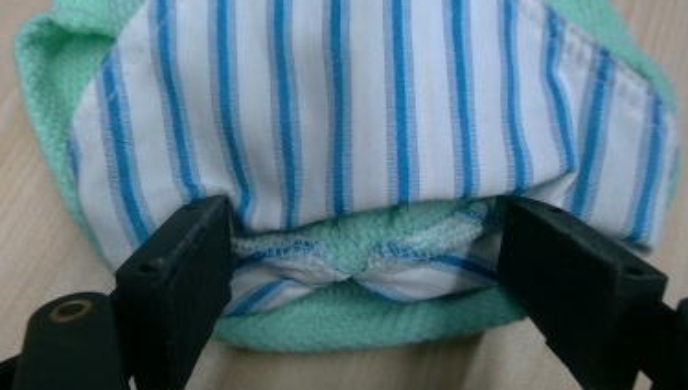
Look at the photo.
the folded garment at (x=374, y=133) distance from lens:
8cm
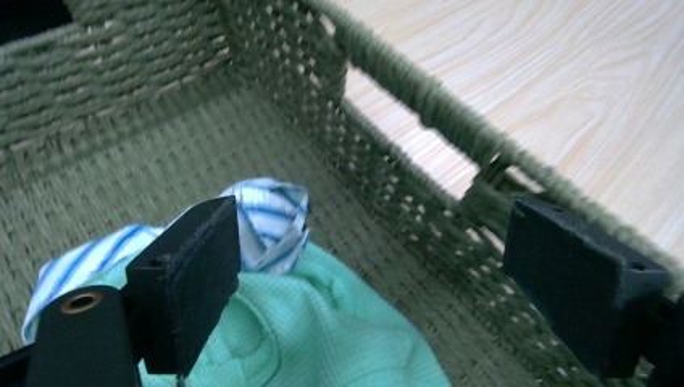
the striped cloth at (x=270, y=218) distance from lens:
16cm
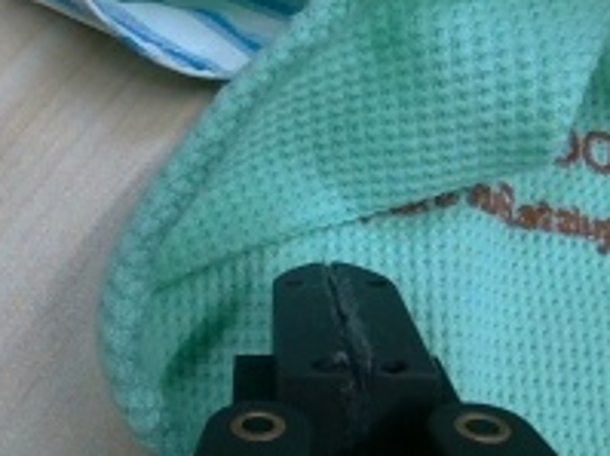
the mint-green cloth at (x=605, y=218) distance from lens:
11cm
